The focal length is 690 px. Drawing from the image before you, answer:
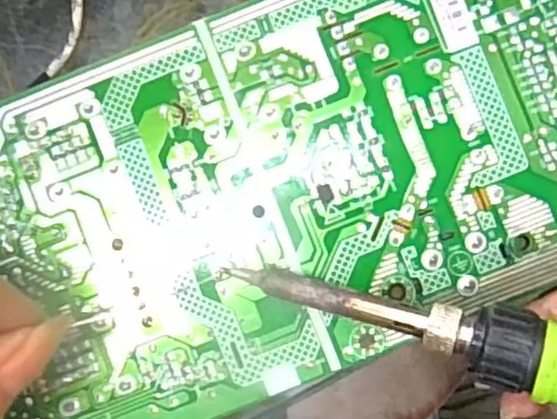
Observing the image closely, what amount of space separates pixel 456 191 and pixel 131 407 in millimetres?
116

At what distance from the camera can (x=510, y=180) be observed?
0.201m

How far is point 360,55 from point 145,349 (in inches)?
4.27

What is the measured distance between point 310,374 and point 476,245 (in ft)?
0.203

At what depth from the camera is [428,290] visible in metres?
0.201

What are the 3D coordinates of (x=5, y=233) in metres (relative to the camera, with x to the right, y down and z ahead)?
(-0.082, 0.007, 0.209)

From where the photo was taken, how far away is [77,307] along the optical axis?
206 millimetres

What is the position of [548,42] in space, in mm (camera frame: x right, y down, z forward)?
(80, -50, 202)

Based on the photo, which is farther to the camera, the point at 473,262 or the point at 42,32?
the point at 42,32

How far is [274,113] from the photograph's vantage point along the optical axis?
20.5 cm

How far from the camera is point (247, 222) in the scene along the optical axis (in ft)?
0.673

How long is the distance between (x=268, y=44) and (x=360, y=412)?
8.61 inches

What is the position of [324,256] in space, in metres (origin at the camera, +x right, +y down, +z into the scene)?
(0.014, 0.014, 0.203)

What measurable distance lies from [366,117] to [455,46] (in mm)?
34

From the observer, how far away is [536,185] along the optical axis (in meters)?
0.200

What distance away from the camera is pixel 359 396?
13.91 inches

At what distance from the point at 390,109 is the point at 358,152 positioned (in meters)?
0.016

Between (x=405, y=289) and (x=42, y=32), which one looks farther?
(x=42, y=32)

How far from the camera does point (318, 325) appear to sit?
20.2 centimetres

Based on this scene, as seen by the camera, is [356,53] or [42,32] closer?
[356,53]

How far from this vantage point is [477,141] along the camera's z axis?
202 millimetres
